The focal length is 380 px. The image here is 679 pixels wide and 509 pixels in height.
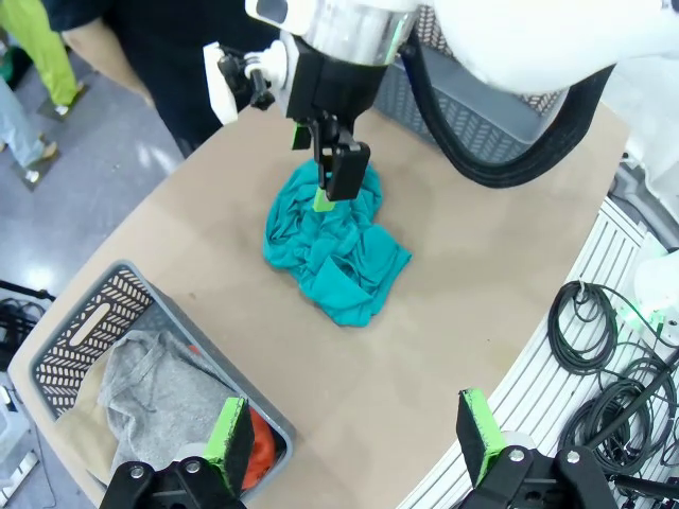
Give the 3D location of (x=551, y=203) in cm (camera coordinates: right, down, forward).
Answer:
(34.8, -8.3, 55.9)

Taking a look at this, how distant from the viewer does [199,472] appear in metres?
0.083

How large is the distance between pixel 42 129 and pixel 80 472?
2.177 meters

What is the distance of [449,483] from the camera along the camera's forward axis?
0.525 meters

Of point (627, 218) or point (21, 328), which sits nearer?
point (627, 218)

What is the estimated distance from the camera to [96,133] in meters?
1.687

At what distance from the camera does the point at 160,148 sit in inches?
63.90

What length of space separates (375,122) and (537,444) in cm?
63.6

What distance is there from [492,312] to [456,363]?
0.089 meters

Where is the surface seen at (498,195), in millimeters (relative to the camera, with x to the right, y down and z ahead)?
(250, -91, 562)

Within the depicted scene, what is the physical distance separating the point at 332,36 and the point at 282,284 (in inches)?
13.69

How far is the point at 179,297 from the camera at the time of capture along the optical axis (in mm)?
515

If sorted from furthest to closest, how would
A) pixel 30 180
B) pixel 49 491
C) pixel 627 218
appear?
1. pixel 30 180
2. pixel 49 491
3. pixel 627 218

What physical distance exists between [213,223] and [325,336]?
23.4 centimetres

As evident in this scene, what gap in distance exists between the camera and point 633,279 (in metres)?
0.645

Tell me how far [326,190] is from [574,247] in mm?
435

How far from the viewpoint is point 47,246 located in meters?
1.476

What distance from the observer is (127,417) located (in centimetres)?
32.7

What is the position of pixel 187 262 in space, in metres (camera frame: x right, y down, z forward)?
(-0.219, 0.012, 0.532)

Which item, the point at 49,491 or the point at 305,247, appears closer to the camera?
the point at 305,247

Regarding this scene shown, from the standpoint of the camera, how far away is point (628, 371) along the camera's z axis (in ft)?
1.933

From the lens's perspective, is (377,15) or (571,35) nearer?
(571,35)

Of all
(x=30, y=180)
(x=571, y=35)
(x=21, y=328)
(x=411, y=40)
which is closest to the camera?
(x=571, y=35)
